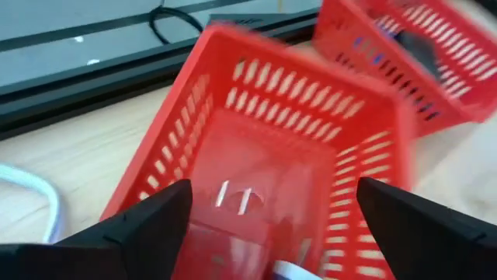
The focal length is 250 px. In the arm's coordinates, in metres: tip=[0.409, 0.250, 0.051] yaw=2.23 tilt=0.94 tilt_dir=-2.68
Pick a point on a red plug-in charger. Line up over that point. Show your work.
Red plug-in charger: pixel (232, 204)
Where the gripper would land: (246, 217)
Gap right in the image ≈ -0.009 m
Gap up in the image ≈ 0.008 m
Image right, in the arm's axes = (cos(yaw), sin(yaw)) = (cos(2.23), sin(2.23)) = (-0.612, 0.790)
Image up, in the arm's axes = (-sin(yaw), cos(yaw)) = (-0.790, -0.612)
Move = gap right × image right + gap up × image up = -0.009 × (-0.612, 0.790) + 0.008 × (-0.790, -0.612) = (-0.001, -0.012) m
Target = tip + move = (0.409, 0.250) + (-0.001, -0.012) = (0.408, 0.238) m
Distance to move = √((-0.001)² + (-0.012)²) = 0.012 m
Already lined up (within 0.02 m)? 0.012 < 0.02, so yes
